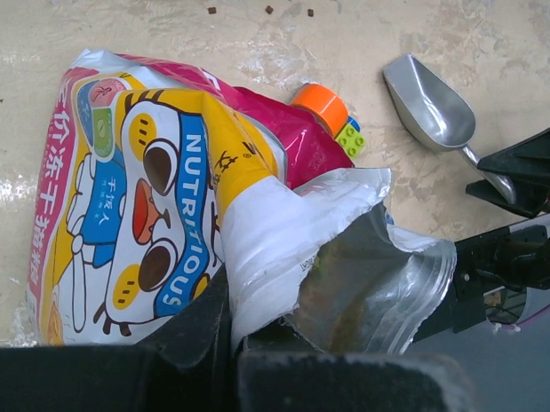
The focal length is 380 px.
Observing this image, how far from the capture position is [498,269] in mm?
555

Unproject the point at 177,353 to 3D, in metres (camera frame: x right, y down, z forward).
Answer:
(-0.018, 0.027, 0.068)

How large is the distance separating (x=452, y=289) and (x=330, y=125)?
307mm

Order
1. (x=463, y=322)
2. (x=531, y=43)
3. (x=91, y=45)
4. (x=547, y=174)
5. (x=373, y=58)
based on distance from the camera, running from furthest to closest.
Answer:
1. (x=531, y=43)
2. (x=463, y=322)
3. (x=373, y=58)
4. (x=547, y=174)
5. (x=91, y=45)

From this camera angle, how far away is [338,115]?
41.6 cm

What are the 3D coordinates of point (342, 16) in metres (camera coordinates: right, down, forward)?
(0.084, -0.237, 0.478)

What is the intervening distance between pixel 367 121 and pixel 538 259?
281mm

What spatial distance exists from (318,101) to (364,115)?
109 millimetres

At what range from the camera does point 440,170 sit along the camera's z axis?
54.4 cm

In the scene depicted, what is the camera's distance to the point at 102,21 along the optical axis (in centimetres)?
37.0

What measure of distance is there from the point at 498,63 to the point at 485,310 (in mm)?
371

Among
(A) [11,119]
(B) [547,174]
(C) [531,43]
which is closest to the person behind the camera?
(A) [11,119]

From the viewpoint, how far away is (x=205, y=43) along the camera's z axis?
0.412 meters

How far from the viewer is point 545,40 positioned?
0.627 metres

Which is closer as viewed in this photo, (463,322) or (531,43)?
(463,322)

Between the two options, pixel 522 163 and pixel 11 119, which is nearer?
pixel 11 119

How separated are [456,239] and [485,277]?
0.071 meters

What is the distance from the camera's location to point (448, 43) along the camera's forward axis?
54.7cm

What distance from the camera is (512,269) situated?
0.535 meters

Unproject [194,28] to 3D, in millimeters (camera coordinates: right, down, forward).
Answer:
(-87, -190, 406)

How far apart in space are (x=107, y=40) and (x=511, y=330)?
26.53 inches

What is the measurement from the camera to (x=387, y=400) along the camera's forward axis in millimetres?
31

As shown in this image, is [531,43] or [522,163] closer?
[522,163]
